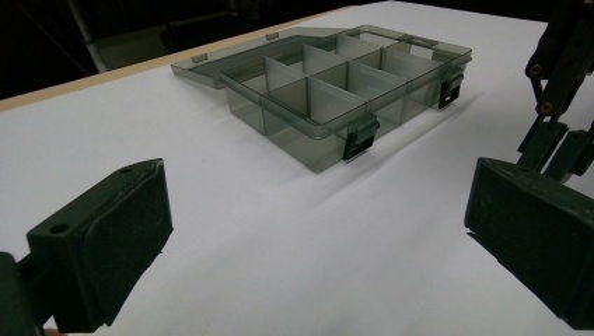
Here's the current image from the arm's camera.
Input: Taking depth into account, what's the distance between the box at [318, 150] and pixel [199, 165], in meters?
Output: 0.093 m
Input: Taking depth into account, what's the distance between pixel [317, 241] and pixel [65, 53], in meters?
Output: 1.790 m
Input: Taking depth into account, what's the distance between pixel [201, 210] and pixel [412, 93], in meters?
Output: 0.185 m
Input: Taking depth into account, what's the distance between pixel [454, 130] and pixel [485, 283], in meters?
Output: 0.141 m
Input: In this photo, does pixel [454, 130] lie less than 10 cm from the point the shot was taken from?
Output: no
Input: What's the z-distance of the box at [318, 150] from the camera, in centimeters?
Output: 21.1 cm
